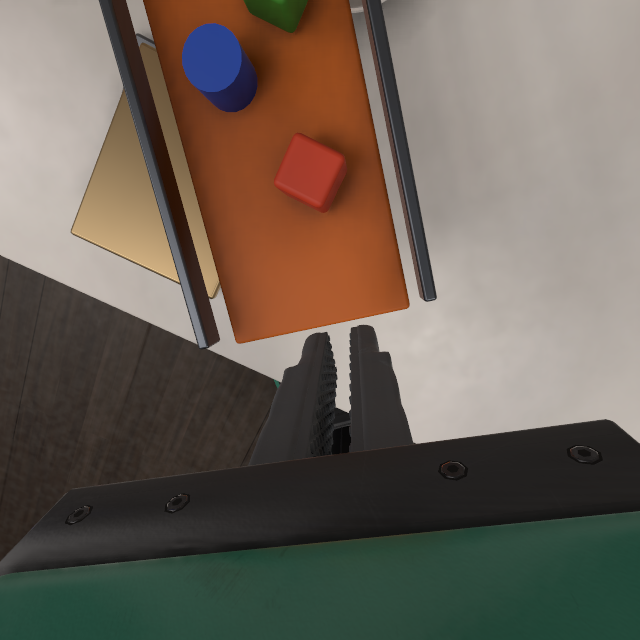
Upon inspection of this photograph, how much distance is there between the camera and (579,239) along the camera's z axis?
0.42 metres

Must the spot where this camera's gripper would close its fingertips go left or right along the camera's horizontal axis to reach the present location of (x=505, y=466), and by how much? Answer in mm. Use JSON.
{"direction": "right", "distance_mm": 19}

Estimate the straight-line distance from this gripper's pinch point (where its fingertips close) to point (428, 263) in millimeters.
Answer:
82

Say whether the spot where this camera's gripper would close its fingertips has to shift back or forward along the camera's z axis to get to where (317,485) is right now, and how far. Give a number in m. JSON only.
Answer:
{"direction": "back", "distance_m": 0.118}

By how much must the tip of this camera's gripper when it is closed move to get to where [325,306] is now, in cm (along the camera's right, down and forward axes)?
(-0.8, -2.5, 8.0)

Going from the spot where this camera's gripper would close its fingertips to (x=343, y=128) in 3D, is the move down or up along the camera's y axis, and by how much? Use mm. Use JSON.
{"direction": "up", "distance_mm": 140}

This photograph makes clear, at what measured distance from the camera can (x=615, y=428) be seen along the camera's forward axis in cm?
6.4

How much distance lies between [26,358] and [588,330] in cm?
201.8

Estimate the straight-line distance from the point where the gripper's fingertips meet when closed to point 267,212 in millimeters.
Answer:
125

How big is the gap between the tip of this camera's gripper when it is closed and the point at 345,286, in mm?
85

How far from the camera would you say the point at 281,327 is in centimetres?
27.1

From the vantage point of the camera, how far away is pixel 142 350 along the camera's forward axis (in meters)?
1.59

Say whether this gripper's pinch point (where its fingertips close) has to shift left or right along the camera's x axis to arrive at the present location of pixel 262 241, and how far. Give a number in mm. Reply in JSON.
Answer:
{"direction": "left", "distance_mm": 52}

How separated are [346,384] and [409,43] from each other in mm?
386

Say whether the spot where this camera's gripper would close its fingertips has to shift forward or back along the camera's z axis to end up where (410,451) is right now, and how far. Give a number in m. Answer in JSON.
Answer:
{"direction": "back", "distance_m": 0.115}

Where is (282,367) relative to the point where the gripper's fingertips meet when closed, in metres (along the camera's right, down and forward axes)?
(-0.062, 0.048, 0.316)

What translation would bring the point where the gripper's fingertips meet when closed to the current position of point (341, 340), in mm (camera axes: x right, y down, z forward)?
(16, 11, 296)

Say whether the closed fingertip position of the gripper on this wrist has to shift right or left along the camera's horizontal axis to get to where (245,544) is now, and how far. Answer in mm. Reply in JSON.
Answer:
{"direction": "left", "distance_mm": 23}

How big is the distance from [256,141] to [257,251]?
73mm

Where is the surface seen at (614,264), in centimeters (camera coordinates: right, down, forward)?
(33.3, -6.3, 42.3)
